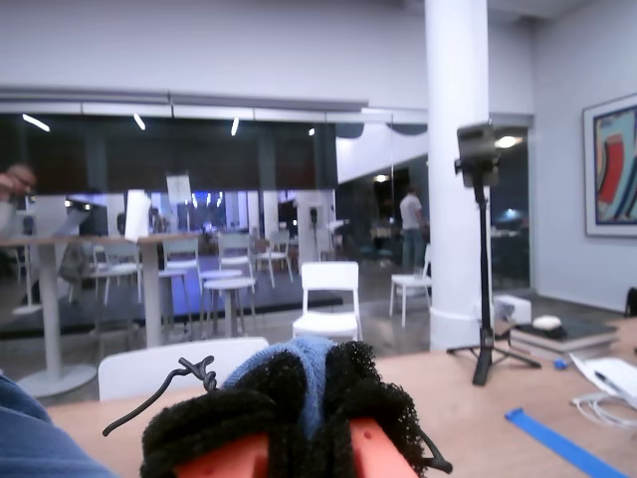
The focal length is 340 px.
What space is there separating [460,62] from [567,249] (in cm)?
247.2

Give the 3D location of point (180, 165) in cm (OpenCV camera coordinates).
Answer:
(-88.4, -58.3, 273.8)

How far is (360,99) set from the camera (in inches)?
118.55

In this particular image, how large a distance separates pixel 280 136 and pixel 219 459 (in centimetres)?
305.3

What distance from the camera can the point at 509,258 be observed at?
149.70 inches

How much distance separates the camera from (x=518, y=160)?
3.71 m

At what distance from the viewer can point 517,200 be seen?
374.3cm

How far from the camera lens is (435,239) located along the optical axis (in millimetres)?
2322

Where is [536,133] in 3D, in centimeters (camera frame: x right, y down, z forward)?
(264.9, -111.7, 363.9)

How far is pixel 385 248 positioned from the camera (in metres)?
3.40

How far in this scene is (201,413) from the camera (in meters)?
0.08

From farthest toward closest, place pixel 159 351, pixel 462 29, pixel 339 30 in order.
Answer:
pixel 339 30, pixel 462 29, pixel 159 351

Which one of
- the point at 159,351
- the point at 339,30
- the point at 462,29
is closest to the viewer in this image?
the point at 159,351

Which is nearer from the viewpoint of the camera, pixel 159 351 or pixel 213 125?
pixel 159 351

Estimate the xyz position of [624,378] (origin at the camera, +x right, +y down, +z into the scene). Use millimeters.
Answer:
(735, 310, 724)

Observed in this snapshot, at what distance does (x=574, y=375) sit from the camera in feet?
2.54

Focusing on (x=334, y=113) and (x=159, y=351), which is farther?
(x=334, y=113)

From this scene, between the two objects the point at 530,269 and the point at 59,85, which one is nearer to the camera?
the point at 59,85

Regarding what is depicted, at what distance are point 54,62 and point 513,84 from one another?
4.13 metres

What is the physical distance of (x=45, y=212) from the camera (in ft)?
7.60

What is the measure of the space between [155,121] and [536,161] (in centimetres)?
385.7

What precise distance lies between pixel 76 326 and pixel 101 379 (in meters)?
1.88

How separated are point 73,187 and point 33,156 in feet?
1.07
